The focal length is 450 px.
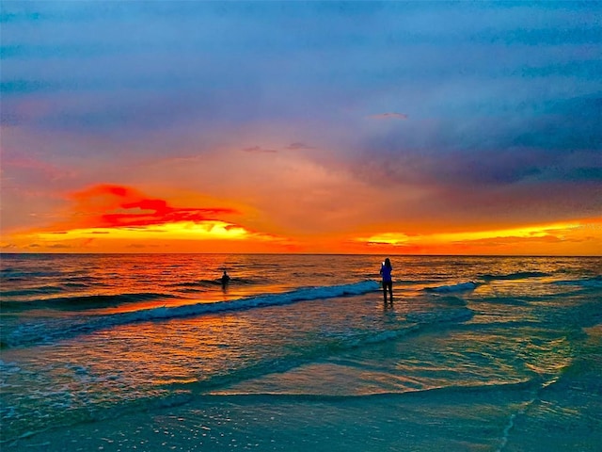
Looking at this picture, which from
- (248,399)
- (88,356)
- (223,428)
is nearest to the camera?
(223,428)

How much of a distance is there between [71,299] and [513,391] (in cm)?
2601

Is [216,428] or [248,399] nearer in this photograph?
[216,428]

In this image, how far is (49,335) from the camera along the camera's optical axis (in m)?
15.2

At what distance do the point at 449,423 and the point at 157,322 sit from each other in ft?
48.0

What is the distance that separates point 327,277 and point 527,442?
47.8 meters

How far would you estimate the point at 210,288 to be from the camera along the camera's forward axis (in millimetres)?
38125

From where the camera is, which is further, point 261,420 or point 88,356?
point 88,356

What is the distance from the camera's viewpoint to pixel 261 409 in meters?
7.67

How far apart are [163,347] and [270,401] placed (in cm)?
622

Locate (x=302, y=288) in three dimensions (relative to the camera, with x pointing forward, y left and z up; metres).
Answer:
(36.47, -0.11, -5.04)

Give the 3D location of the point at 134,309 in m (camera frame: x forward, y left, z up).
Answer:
(23.98, 8.85, -4.41)

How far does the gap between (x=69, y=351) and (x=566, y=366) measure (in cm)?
1274

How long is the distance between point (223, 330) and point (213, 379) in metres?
6.72

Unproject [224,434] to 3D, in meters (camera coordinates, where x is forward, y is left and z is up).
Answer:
(6.57, 1.11, -3.03)

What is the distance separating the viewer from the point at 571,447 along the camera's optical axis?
611 cm

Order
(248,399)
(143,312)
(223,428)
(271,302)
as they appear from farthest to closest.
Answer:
1. (271,302)
2. (143,312)
3. (248,399)
4. (223,428)

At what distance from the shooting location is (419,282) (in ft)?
155

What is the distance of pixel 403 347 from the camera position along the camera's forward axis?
41.6 ft

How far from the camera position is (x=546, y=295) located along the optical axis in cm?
3062

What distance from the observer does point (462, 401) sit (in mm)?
7957

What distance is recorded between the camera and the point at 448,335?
14.5m
